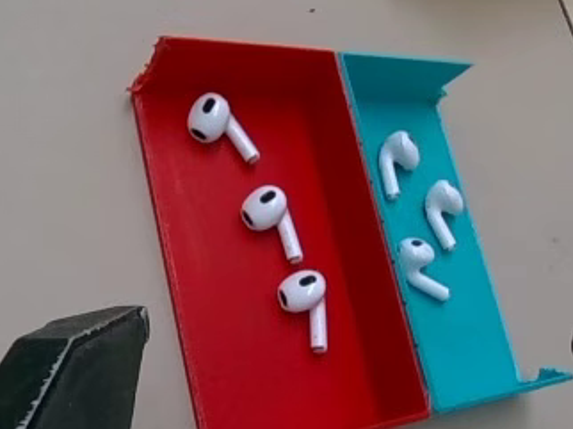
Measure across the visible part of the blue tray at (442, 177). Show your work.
Real size ≈ 14.7 cm
Opposite edges: (410, 57), (501, 395)
Size in pixels = √((501 - 410)² + (395 - 57)²) = 350 px
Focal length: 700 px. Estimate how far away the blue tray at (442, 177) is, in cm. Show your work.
Depth = focal length × real size / size in pixels = 700 × 14.7 / 350 = 29.4 cm
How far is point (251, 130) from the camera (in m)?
0.28
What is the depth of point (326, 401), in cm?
25.4
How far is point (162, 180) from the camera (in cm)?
25.2
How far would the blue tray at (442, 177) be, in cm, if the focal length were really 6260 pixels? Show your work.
Depth = focal length × real size / size in pixels = 6260 × 14.7 / 350 = 262.9 cm
